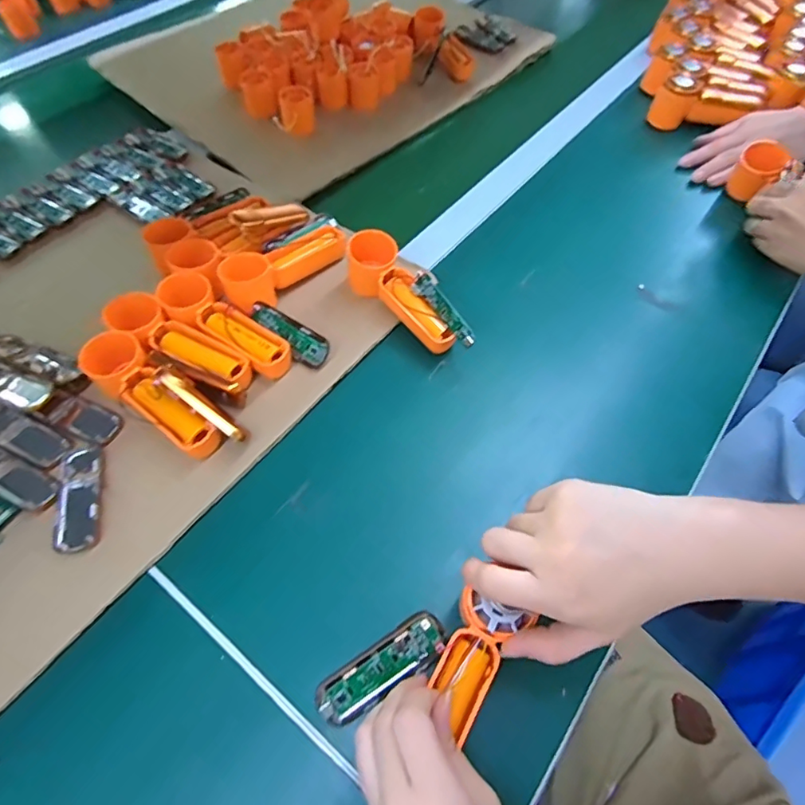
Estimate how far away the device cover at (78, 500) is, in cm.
36.8
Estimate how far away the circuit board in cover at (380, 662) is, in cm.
30.5
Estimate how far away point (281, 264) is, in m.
0.46
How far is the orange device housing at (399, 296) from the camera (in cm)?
46.0
